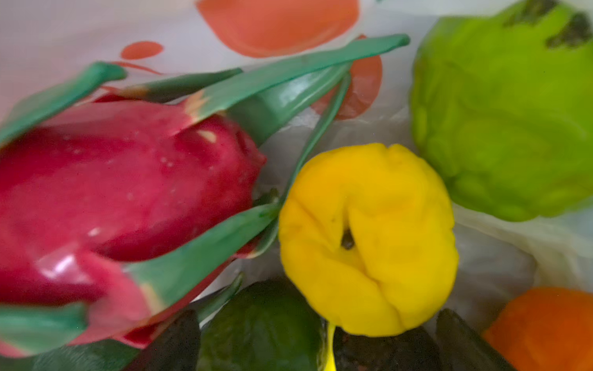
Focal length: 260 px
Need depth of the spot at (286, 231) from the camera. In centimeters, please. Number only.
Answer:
10
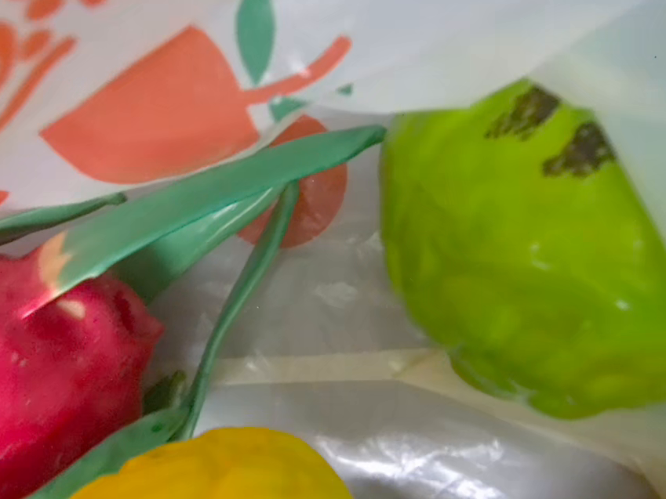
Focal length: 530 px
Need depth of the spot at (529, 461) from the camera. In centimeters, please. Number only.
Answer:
17
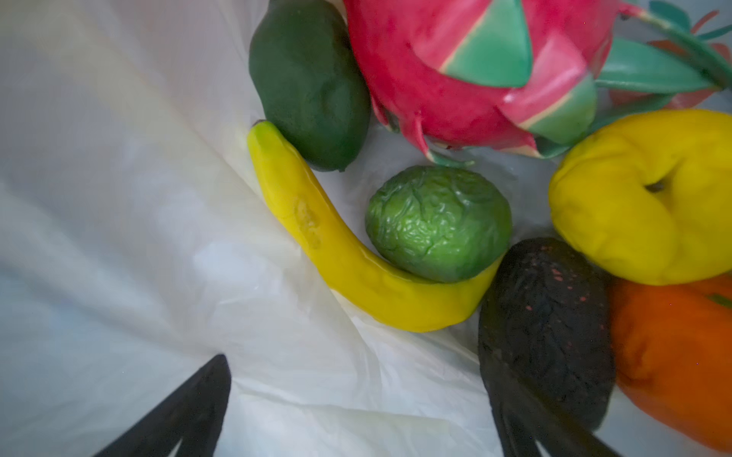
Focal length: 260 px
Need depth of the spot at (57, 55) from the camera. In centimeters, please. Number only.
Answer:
26
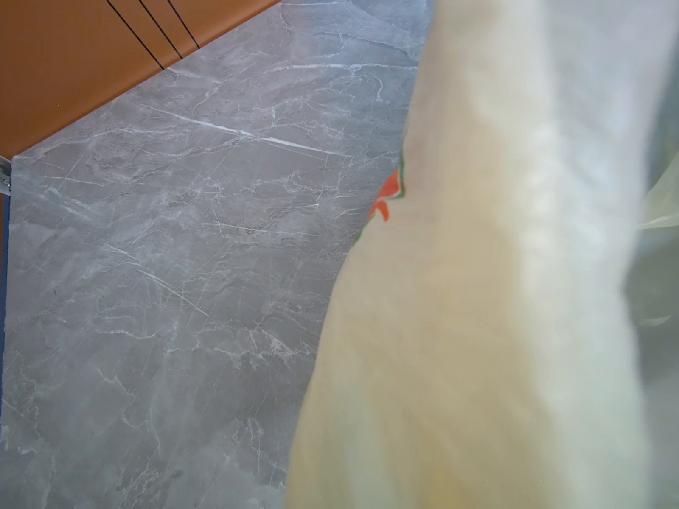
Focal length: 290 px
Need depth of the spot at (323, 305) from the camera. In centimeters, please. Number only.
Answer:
30
